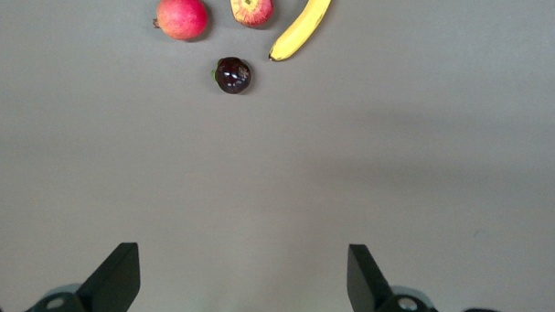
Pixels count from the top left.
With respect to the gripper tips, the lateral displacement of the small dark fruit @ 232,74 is 4.4 cm left.
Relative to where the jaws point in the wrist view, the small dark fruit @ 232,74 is 11.3 cm up.
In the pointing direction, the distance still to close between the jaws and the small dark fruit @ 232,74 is 42.5 cm.
